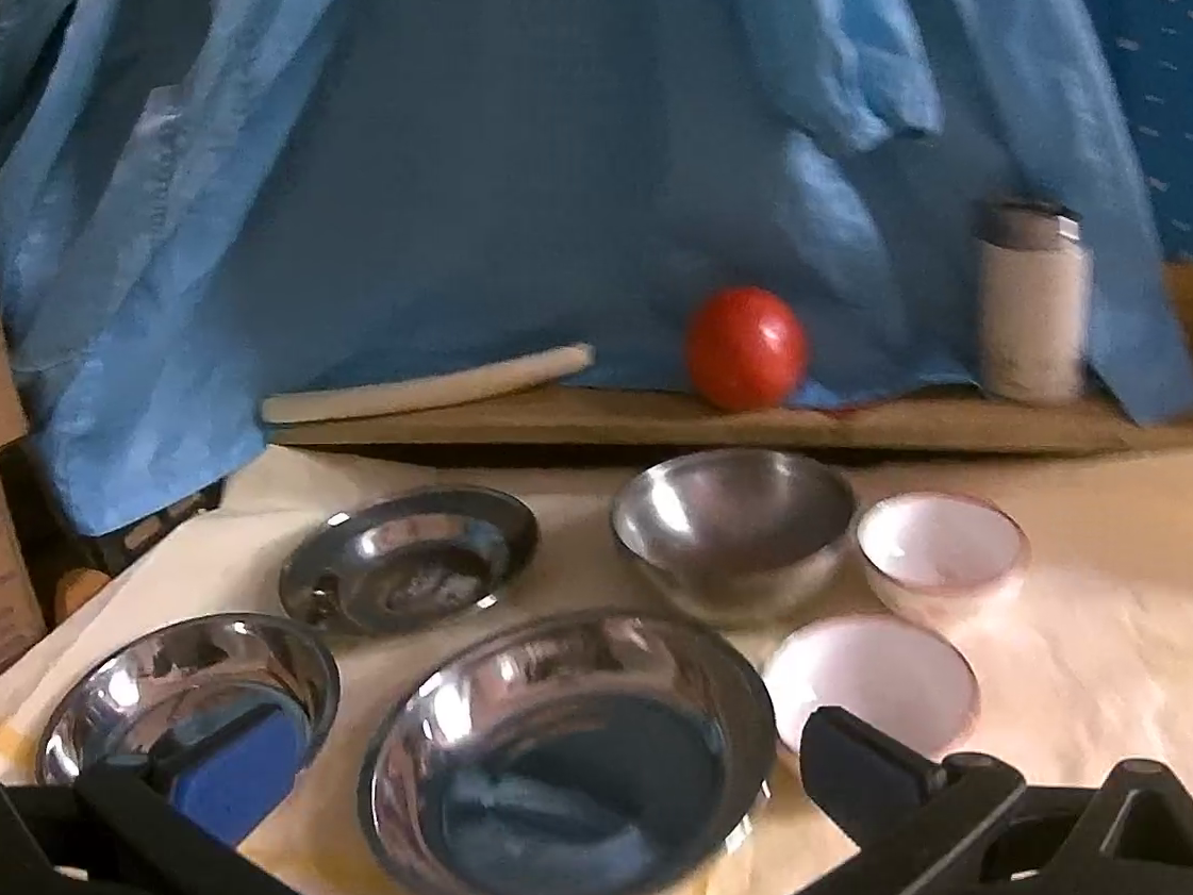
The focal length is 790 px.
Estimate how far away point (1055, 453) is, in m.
0.377
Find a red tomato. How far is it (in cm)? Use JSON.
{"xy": [747, 348], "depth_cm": 41.4}
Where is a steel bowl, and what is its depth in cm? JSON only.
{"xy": [736, 545], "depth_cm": 40.2}
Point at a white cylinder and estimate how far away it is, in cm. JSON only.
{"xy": [1031, 300], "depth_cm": 35.9}
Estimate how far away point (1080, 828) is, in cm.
6.4
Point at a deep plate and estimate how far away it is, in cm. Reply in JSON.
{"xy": [572, 758], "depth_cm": 31.4}
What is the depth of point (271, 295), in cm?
51.7
